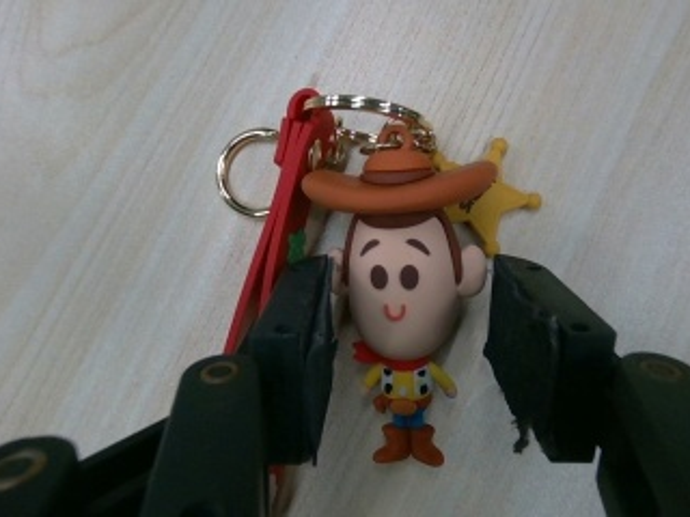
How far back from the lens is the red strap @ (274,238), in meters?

0.090 meters

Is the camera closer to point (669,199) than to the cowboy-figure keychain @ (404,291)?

nope

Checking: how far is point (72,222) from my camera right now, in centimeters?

12.8 centimeters

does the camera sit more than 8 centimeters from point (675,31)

yep

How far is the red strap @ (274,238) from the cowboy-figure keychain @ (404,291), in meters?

0.027 meters

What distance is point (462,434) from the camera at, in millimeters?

115 millimeters

